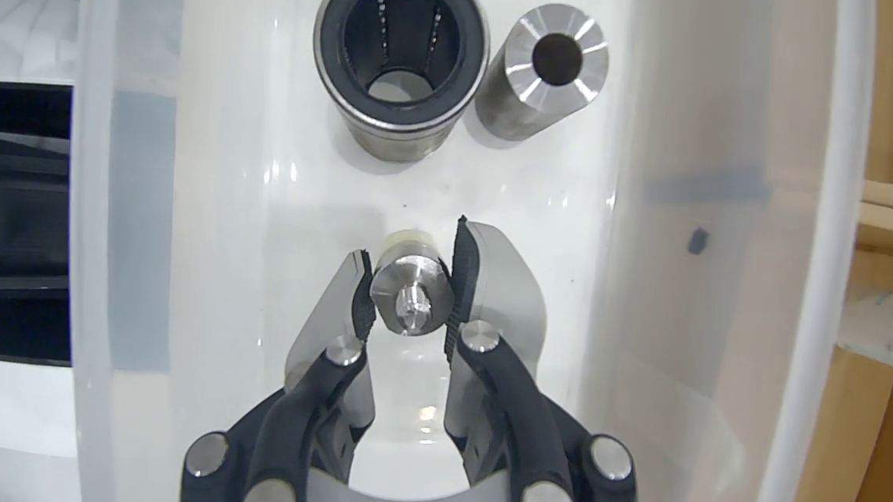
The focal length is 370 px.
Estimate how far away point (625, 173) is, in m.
0.18
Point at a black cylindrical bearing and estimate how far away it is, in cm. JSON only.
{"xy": [402, 43], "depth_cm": 13.7}
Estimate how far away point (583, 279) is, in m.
0.19
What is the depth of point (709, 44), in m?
0.13
